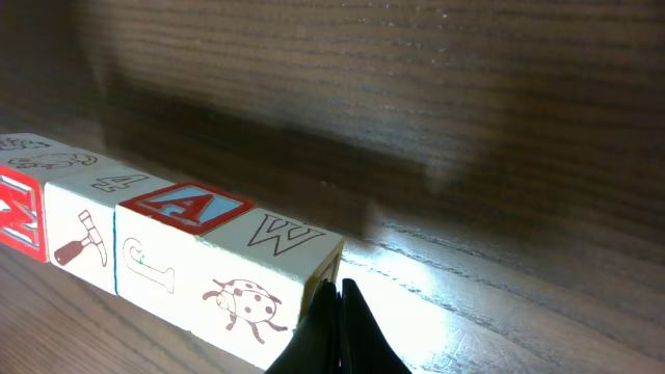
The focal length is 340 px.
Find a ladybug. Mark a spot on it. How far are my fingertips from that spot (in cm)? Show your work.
Where the fingertips would meet: pixel (328, 309), depth ≈ 9.5 cm
Ladybug: pixel (245, 299), depth ≈ 8.8 cm
Ahead = object depth − fingertip depth = 8.8 − 9.5 = -0.7 cm
Right of the fingertips ≈ -2.2 cm
Down from the fingertips ≈ -0.5 cm
Total distance = √(ahead² + right² + down²) = √((-0.7)² + (-2.2)² + (-0.5)²) = 2.4 cm
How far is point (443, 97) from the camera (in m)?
0.108
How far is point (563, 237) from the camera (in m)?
0.101
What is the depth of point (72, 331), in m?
0.220
